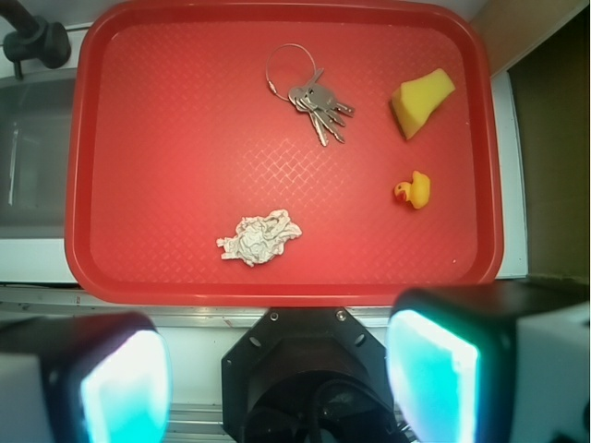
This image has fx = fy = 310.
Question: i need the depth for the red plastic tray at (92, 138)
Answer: Roughly 290 mm from the viewpoint.

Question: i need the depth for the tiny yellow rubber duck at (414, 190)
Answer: Roughly 271 mm from the viewpoint.

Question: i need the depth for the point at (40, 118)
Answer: Roughly 295 mm from the viewpoint.

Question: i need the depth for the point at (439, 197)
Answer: Roughly 296 mm from the viewpoint.

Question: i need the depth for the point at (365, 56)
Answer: Roughly 304 mm from the viewpoint.

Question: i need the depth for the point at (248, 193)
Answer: Roughly 291 mm from the viewpoint.

